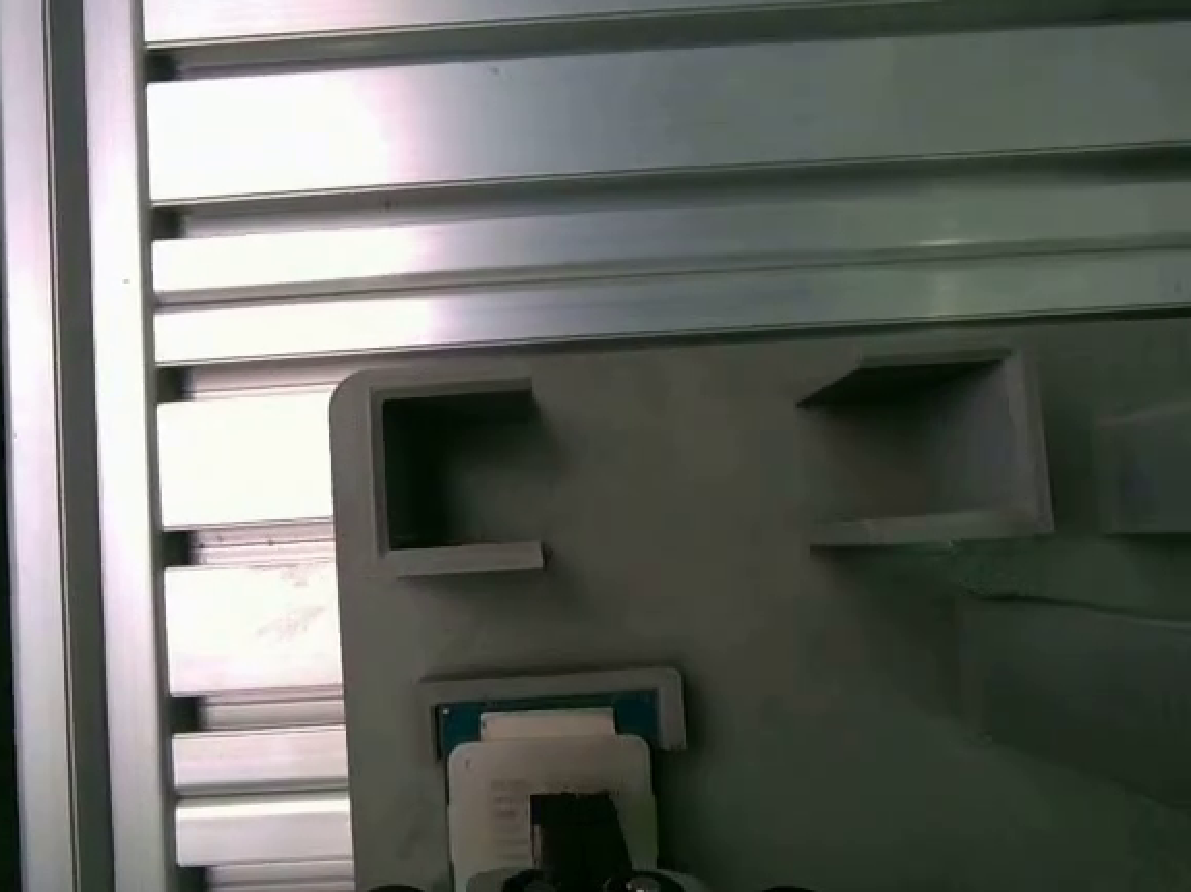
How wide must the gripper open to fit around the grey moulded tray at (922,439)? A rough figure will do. Maybe 4 centimeters.
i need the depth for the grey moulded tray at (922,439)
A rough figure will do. Estimated at 18 centimeters.
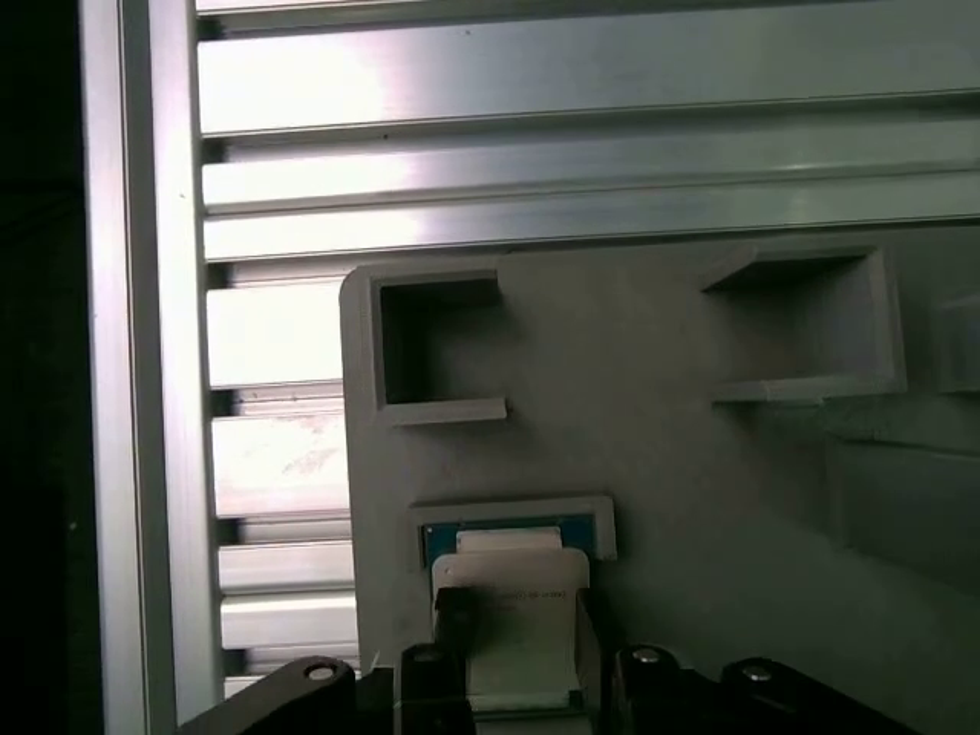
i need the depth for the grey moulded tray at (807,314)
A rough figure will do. Estimated at 17 centimeters.
